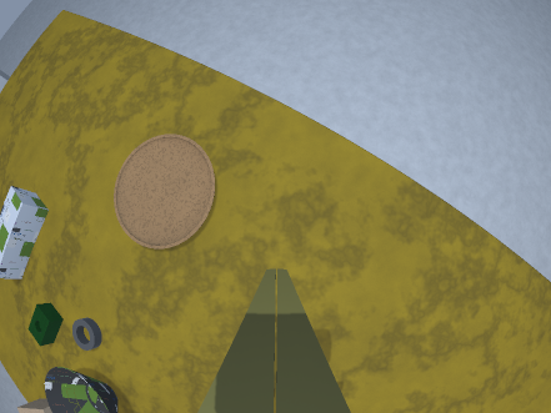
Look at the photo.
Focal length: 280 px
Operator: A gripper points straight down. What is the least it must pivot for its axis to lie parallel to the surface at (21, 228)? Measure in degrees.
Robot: 0
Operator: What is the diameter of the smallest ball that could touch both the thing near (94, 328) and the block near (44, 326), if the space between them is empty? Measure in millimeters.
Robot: 43
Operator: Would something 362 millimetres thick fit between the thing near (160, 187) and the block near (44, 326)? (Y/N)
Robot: N
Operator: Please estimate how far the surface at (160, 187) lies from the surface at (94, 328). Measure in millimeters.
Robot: 255
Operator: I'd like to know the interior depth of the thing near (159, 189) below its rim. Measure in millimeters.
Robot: 12
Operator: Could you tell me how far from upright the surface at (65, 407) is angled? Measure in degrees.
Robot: 32
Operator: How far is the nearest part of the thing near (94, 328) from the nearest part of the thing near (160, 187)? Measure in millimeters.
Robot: 166
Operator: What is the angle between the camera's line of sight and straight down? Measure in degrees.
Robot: 11
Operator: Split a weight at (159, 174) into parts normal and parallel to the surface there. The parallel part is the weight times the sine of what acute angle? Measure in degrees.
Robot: 0
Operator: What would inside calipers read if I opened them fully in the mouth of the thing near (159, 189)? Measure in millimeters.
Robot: 160
